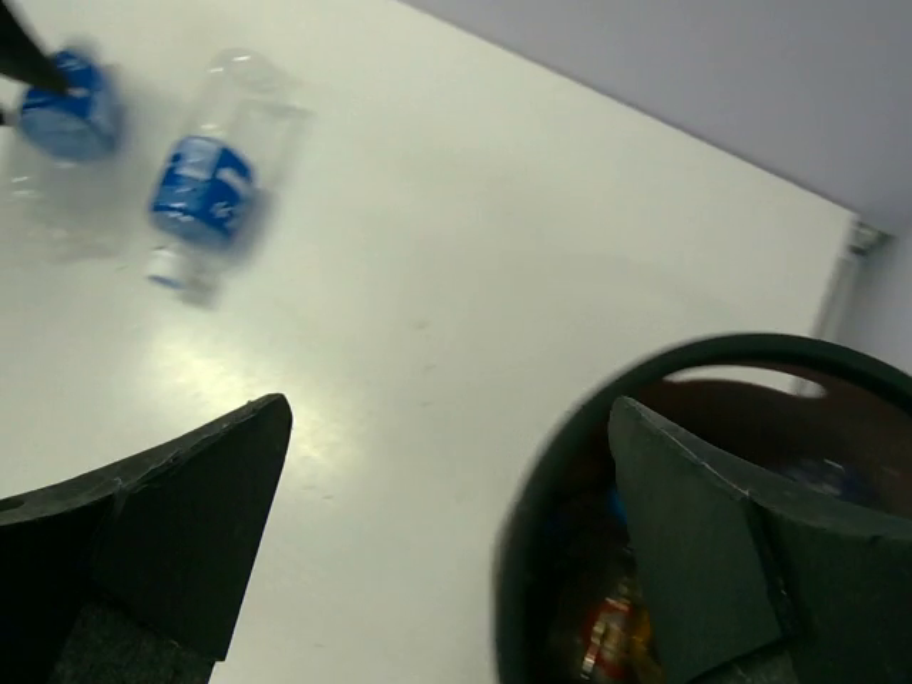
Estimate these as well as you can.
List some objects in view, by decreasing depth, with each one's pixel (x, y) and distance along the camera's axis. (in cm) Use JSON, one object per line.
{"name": "clear plastic water bottle", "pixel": [61, 160], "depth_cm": 49.3}
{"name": "clear plastic water bottle", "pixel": [207, 191], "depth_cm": 42.9}

